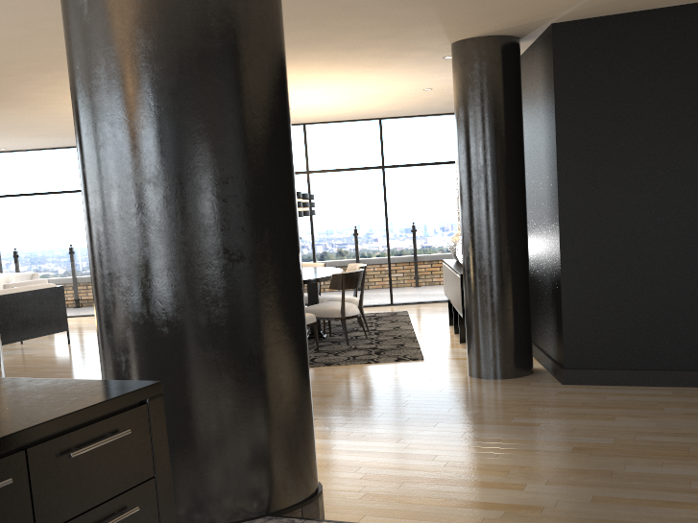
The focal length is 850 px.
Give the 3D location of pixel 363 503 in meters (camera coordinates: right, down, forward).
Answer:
(0.07, 1.22, 4.19)

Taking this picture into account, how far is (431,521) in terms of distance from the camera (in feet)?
12.7

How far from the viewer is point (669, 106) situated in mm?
6084

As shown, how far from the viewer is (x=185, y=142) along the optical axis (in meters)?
3.33

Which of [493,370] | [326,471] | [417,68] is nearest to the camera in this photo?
[326,471]

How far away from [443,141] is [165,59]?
9.38 meters

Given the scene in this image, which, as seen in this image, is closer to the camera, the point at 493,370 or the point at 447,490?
the point at 447,490

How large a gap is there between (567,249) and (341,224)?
6365mm

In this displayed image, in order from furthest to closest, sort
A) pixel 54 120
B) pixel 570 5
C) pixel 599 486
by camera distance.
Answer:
pixel 54 120 > pixel 570 5 > pixel 599 486

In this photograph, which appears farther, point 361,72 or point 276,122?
point 361,72

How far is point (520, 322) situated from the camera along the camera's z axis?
689 cm

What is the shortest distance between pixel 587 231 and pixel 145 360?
404 centimetres

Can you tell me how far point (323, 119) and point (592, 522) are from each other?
908 centimetres

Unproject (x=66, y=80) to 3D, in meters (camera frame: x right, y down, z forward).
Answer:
(-2.45, -1.57, 7.55)

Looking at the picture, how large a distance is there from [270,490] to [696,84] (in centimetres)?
433

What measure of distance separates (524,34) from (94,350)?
6.21 metres

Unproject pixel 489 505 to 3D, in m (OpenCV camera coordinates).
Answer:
(0.68, 1.18, 4.03)

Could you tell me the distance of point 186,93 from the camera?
131 inches

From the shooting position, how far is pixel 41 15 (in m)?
5.25

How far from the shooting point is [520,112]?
688 cm

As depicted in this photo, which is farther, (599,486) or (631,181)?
(631,181)

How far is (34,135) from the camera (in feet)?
38.9

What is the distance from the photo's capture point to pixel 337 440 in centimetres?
538
